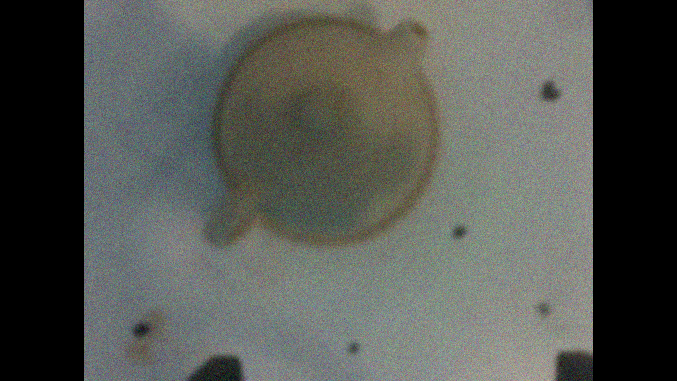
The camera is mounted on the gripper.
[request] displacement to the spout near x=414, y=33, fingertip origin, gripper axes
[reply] 1.5 cm to the right, 4.4 cm up, 19.7 cm forward
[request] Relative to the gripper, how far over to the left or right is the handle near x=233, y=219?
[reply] 6.8 cm to the left
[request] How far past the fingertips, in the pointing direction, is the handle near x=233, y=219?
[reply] approximately 15.5 cm
